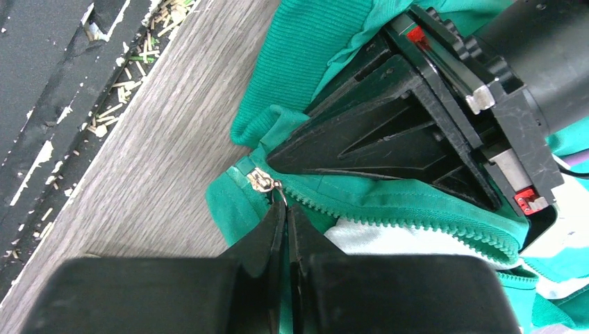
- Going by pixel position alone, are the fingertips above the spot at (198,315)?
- yes
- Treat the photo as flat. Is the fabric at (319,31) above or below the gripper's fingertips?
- above
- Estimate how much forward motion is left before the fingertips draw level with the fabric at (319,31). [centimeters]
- about 5.4 centimeters
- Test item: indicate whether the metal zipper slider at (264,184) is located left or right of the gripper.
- left
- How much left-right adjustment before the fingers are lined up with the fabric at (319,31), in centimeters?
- right 1.6 centimeters
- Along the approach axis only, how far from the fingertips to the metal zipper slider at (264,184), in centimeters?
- about 1.0 centimeters
